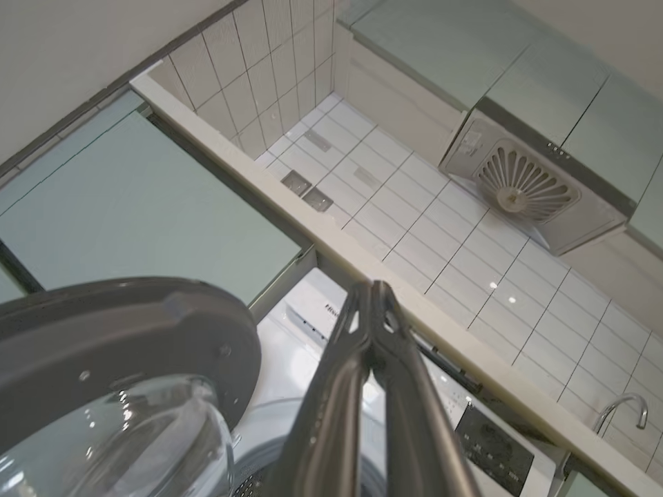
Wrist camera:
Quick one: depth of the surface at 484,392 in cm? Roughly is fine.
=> about 44 cm
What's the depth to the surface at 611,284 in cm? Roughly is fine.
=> about 66 cm
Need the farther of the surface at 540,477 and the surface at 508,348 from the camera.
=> the surface at 508,348
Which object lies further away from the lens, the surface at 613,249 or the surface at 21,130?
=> the surface at 613,249
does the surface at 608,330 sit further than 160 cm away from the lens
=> no
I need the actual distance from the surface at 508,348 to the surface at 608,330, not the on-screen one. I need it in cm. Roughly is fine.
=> about 24 cm
